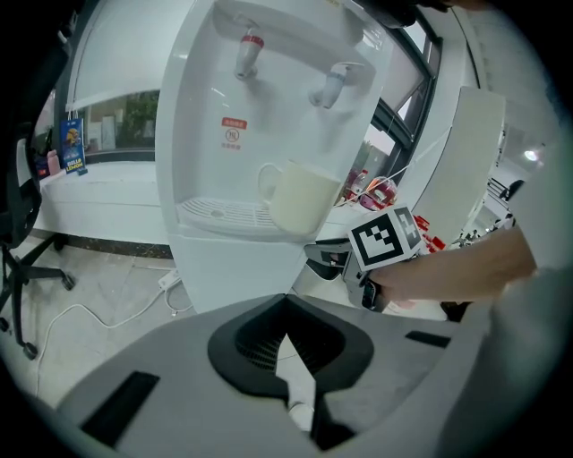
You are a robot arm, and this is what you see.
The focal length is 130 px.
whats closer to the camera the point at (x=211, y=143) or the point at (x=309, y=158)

point at (x=211, y=143)

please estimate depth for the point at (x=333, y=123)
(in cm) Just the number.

18.2

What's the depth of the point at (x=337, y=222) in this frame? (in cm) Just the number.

73.2

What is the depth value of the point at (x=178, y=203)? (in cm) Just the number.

17.2

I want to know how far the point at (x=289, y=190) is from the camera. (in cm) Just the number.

16.3

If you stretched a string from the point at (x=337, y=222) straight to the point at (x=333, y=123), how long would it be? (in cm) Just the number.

60.5

